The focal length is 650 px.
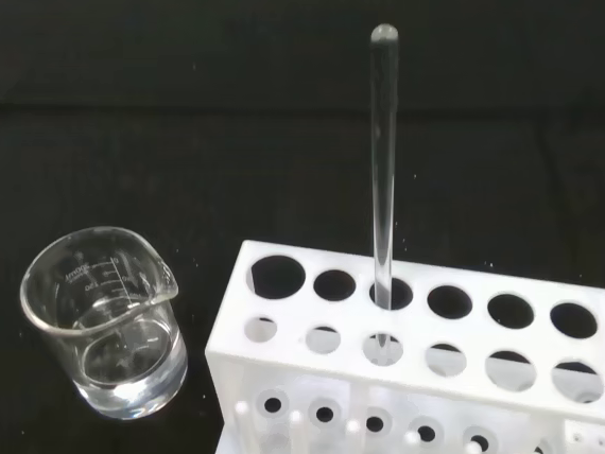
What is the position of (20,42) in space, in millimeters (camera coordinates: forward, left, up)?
(628, 271, 177)

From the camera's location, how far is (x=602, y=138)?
515mm

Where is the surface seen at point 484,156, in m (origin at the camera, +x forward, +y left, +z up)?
(0.506, -0.141, 0.055)

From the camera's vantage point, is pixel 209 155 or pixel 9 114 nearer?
pixel 209 155

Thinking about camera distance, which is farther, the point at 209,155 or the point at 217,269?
the point at 209,155

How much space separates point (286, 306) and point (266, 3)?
435 mm

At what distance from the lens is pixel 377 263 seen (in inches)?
11.24

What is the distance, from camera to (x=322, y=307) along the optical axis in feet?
1.032

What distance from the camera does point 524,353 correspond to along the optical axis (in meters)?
0.296

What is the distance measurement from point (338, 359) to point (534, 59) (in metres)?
0.403

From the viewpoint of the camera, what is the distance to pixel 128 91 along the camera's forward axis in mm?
573

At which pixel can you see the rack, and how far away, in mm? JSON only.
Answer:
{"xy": [420, 370], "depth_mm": 290}

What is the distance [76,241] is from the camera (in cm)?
34.4

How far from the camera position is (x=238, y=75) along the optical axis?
1.916 feet

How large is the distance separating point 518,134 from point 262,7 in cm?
29.1

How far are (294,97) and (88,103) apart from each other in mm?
179

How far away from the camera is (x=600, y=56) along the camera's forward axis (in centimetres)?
58.3

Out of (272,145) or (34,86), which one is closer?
(272,145)
